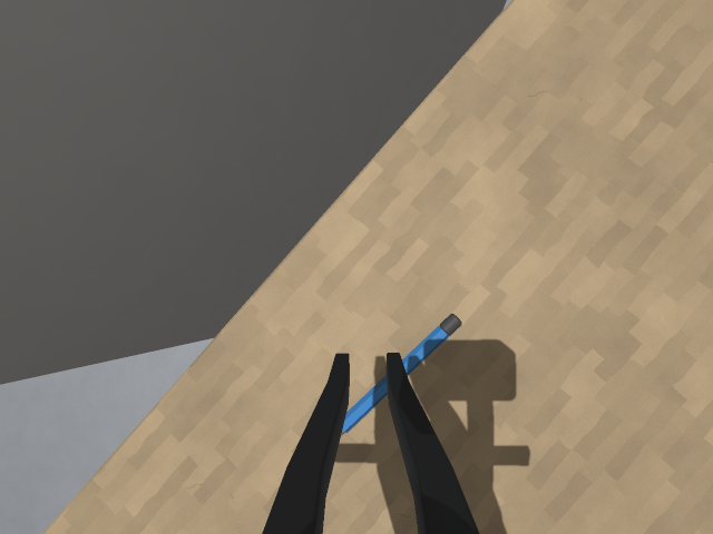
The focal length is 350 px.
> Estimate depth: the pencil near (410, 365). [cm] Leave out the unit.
22
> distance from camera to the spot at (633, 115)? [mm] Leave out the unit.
231
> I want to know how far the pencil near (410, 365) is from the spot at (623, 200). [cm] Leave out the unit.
17
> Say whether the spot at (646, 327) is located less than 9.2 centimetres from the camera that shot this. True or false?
false
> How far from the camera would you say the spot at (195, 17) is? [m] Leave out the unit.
0.29
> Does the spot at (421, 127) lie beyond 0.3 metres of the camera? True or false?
false
